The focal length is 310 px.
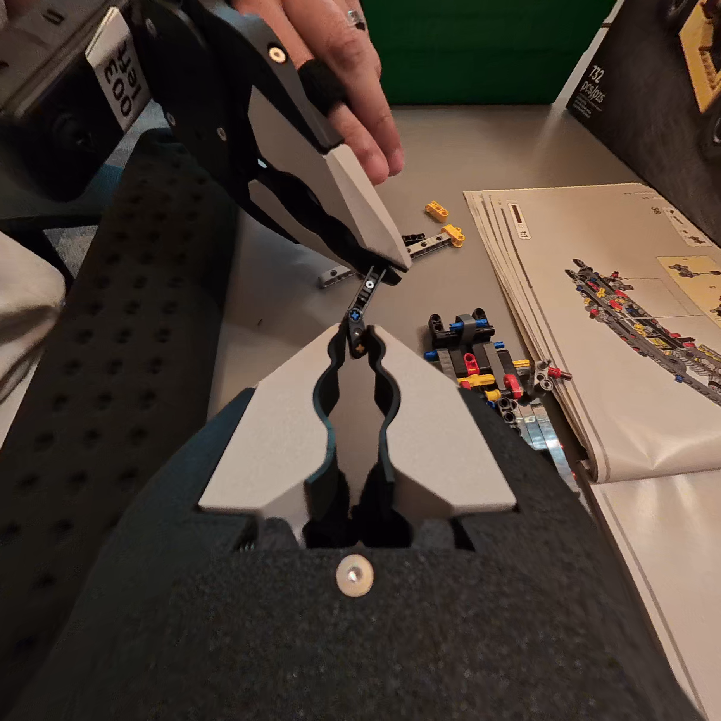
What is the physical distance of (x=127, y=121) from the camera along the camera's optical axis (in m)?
0.16

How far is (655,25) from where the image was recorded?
284 mm

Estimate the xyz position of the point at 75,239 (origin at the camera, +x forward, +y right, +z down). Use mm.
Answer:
(369, -336, -142)

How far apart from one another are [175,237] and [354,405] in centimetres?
18.4

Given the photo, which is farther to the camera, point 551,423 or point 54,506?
point 551,423

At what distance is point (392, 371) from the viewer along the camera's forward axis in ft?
0.34

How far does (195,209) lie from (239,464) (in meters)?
0.25

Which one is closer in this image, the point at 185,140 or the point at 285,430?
the point at 285,430

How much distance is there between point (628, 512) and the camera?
0.17m

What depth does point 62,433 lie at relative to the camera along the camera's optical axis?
16.6 centimetres

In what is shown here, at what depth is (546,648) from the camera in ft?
0.14

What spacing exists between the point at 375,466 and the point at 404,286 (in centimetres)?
14.0

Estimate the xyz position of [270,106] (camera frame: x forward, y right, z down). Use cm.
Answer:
(13.2, -3.8, -10.7)

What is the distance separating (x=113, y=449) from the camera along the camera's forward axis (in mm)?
164

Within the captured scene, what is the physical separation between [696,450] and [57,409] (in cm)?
36.0

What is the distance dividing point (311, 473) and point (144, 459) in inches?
5.53

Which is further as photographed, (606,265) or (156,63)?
(606,265)

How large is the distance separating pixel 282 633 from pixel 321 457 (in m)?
0.03

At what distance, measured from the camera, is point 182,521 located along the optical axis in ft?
0.20

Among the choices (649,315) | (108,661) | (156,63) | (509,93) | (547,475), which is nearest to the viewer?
(108,661)

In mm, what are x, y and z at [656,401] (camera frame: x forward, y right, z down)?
(196, 185, 26)

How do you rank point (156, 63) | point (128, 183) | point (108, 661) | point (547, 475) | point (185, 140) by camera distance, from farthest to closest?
point (128, 183) > point (185, 140) > point (156, 63) > point (547, 475) > point (108, 661)

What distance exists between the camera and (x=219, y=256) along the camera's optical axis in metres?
0.24
